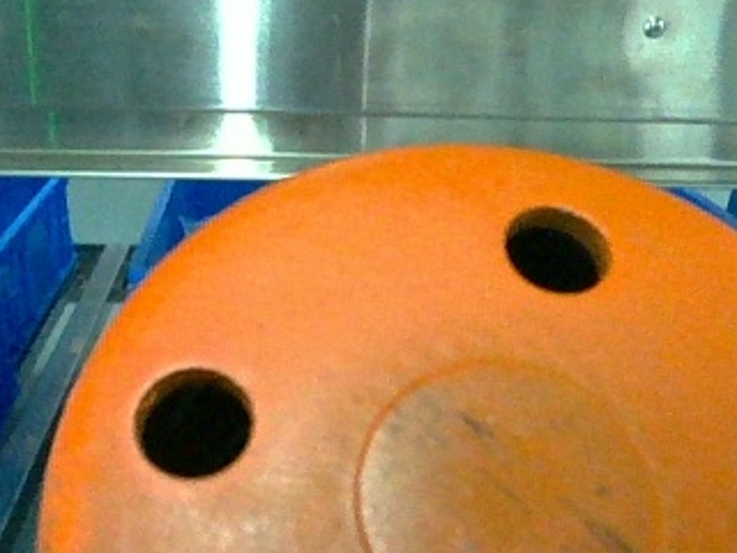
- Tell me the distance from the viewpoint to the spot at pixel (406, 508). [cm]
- approx. 7.2 cm
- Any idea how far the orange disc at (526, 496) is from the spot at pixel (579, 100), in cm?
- approx. 37.1 cm
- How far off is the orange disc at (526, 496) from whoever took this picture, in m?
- approx. 0.073 m
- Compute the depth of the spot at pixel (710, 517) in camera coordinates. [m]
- approx. 0.073 m
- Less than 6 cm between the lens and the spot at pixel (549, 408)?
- no
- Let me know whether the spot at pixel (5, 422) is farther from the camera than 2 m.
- no
